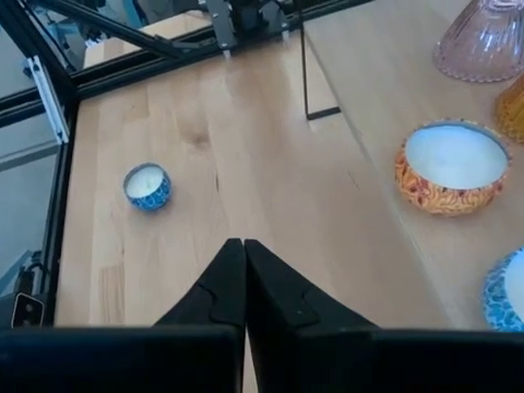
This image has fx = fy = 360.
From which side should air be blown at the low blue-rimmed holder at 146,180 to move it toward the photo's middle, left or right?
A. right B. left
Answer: B
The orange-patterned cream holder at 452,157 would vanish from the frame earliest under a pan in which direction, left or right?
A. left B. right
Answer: A
